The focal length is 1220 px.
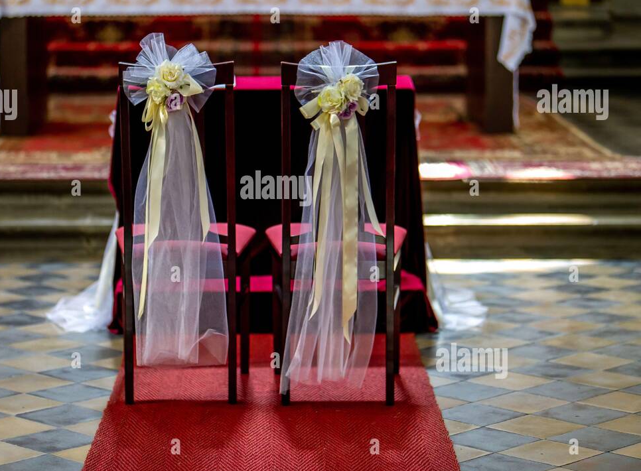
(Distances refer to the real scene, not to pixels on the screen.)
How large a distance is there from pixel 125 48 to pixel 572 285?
4.97 metres

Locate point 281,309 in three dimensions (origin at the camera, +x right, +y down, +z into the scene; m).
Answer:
(-0.14, 0.26, 4.28)

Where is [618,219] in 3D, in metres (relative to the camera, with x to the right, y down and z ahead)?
(1.51, -0.08, 6.24)

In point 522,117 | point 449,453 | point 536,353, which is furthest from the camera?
point 522,117

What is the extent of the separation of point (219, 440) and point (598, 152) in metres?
4.19

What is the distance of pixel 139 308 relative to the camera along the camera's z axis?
403cm

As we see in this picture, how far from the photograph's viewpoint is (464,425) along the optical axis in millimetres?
3867

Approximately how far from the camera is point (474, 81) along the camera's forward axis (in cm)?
799

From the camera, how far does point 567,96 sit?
9.93 m

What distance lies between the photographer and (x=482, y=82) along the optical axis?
25.5 feet

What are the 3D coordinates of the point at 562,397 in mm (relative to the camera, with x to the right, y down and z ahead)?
(813, 546, 4130)

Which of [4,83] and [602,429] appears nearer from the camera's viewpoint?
[602,429]

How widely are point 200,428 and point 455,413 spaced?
2.74 ft

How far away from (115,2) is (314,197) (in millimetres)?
3623

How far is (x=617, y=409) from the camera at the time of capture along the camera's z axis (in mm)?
4015

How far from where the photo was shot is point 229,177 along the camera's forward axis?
3.93m

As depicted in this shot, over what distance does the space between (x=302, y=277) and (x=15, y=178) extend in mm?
2776

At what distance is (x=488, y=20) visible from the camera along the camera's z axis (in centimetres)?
760

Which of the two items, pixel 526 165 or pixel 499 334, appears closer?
pixel 499 334

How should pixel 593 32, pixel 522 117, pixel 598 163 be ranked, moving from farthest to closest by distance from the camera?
pixel 593 32 > pixel 522 117 > pixel 598 163

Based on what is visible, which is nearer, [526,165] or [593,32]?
[526,165]

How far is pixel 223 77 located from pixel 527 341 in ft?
5.51

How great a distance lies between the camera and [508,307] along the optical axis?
523cm
